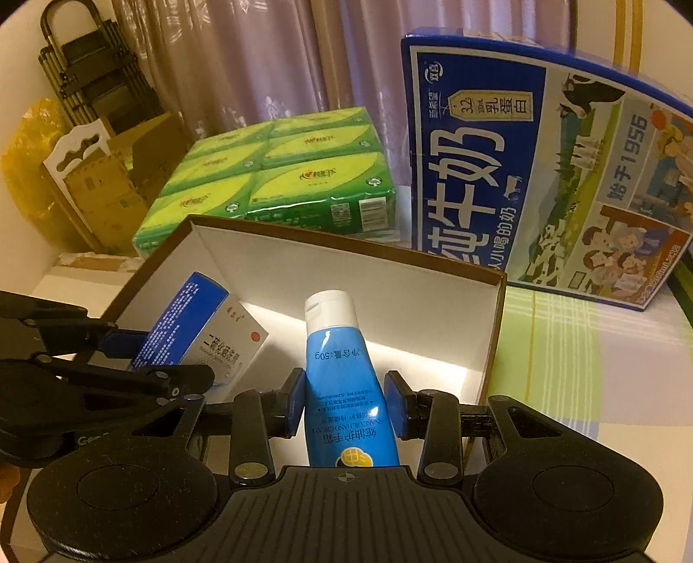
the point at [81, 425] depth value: 7.5 centimeters
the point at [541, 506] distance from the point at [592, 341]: 29.1 centimeters
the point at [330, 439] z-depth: 12.0 centimeters
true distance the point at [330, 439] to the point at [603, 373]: 26.7 centimeters
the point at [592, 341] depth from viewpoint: 24.8 centimeters
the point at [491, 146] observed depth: 19.8 centimeters
